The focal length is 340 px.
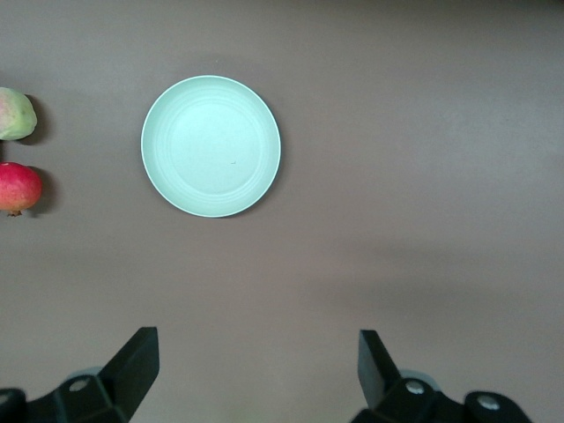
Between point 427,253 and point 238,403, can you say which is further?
point 238,403

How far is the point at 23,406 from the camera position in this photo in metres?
0.102

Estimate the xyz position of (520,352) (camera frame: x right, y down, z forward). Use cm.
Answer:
(42.8, 25.4, 61.2)

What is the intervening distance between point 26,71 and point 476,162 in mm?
758

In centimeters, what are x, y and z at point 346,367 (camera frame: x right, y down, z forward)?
(11.4, 28.4, 62.1)

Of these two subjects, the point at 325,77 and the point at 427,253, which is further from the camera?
the point at 427,253

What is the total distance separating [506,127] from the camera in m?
0.557

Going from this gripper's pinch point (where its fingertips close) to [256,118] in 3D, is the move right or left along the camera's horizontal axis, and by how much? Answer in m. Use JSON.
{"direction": "left", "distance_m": 0.035}

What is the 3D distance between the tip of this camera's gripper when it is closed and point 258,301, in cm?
45.4

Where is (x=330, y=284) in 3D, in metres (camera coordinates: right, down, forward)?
(0.082, 0.125, 0.599)

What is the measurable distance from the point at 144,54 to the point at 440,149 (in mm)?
510

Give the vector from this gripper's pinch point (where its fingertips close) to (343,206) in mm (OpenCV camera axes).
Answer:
(111, -70, 415)

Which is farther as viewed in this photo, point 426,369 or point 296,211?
point 426,369

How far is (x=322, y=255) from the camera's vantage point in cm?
59.1

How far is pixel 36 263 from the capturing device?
60.3cm

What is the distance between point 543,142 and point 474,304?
29.7 centimetres

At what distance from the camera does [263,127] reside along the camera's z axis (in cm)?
55.3

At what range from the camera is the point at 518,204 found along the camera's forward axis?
1.884 ft

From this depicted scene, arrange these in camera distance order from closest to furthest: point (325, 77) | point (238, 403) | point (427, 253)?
point (325, 77) → point (427, 253) → point (238, 403)

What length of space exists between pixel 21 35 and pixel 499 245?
0.866 meters

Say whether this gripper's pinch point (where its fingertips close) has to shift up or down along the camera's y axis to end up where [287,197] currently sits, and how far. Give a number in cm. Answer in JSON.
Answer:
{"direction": "up", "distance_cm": 8.5}

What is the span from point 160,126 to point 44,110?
0.662 ft

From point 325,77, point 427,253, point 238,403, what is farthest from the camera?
point 238,403

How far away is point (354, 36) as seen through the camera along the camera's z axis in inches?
21.31

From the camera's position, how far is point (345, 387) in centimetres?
62.6

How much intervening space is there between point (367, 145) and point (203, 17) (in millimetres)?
336

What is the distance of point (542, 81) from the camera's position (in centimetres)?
54.7
